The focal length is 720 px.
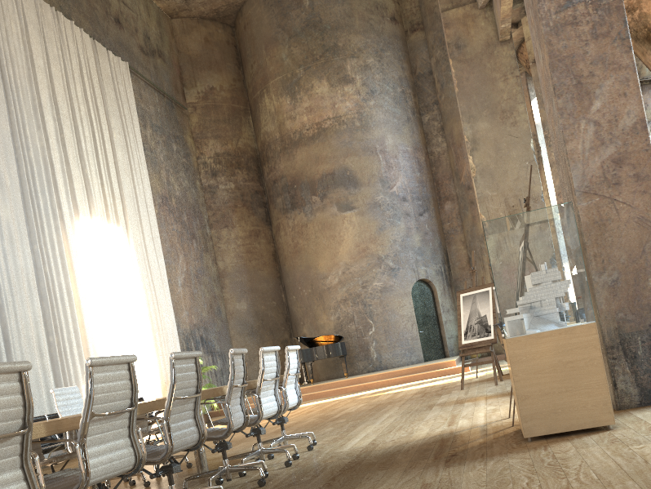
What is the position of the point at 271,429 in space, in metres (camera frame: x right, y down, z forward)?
(-0.78, 2.66, 10.09)

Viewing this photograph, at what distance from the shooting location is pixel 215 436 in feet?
16.3

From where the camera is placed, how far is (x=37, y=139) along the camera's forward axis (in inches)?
510

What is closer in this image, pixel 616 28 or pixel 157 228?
pixel 616 28

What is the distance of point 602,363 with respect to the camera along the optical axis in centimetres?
475

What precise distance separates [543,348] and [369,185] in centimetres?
1547

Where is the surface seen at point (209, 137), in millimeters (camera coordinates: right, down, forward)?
(-3422, -3088, 21719)

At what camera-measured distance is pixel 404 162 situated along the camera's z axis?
2067 centimetres

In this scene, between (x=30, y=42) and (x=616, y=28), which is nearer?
(x=616, y=28)

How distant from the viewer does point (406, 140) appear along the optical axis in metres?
20.9

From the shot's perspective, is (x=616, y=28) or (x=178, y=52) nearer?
(x=616, y=28)

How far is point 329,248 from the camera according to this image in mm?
20093

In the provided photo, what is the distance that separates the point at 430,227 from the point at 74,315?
1113 cm

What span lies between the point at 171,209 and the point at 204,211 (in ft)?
7.82

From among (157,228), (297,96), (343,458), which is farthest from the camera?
(297,96)

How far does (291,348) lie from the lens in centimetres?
681

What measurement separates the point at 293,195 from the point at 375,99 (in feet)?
11.4

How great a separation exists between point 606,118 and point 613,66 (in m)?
0.40

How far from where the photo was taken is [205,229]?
2075 centimetres

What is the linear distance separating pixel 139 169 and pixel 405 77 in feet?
28.4

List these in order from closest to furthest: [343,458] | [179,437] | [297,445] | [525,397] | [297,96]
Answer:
[179,437] → [525,397] → [343,458] → [297,445] → [297,96]

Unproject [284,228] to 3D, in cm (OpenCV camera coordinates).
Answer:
(-121, -43, 2121)

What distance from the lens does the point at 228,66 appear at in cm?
2270
